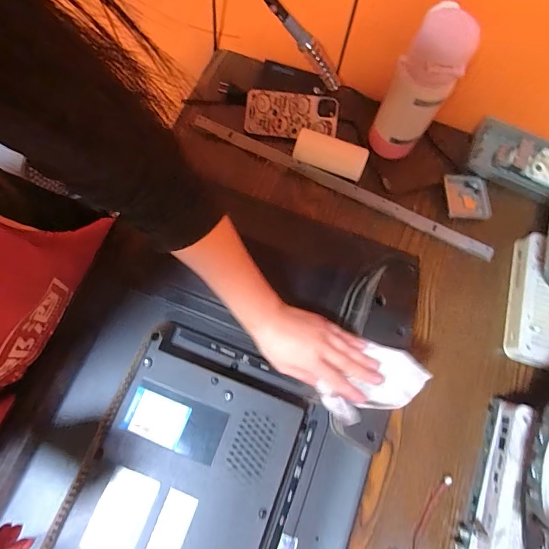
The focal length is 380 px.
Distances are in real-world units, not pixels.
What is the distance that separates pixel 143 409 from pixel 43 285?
6.75 inches

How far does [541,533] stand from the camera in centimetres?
36.8

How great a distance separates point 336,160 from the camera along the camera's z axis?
1.836ft

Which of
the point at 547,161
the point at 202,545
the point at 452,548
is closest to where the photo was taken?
the point at 202,545

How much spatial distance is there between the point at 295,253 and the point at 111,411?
28.6 centimetres

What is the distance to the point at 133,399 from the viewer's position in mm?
433

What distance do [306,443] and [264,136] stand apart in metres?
0.44

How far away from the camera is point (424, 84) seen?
423 millimetres

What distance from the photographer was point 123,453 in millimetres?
423

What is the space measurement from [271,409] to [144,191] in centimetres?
27.0

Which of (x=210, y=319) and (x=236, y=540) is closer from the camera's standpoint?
(x=236, y=540)

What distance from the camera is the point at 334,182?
1.872ft

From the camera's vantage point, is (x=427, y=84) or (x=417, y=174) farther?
(x=417, y=174)

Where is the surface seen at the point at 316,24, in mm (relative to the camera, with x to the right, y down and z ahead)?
(67, -398, 568)

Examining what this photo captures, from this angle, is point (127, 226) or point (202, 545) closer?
point (202, 545)

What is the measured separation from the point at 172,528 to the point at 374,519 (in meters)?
0.24

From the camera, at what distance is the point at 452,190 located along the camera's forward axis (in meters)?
0.56

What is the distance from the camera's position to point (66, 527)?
407 mm

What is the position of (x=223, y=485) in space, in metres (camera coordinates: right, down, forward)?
(-0.053, 0.221, 0.417)

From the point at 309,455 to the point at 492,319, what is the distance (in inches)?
12.44

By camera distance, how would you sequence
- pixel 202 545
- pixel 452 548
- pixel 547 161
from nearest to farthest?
pixel 202 545
pixel 452 548
pixel 547 161

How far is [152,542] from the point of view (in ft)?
1.33

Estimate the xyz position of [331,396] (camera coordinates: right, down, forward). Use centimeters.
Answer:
(6.3, 13.2, 42.4)
